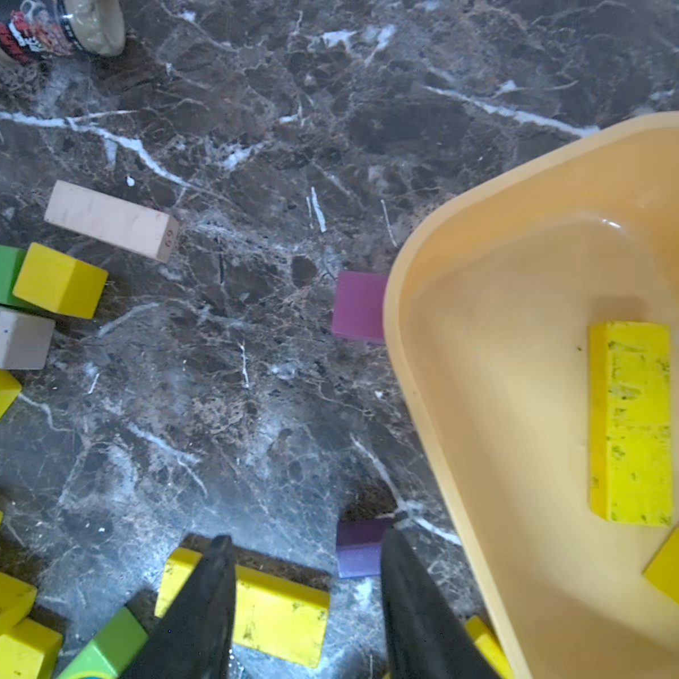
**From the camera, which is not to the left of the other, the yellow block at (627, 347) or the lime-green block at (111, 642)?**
the yellow block

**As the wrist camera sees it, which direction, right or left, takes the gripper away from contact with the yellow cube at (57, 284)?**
right

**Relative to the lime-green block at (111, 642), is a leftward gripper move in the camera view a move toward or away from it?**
toward

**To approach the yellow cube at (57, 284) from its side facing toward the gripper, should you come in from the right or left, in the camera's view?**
right

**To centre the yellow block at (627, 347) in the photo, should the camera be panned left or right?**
right

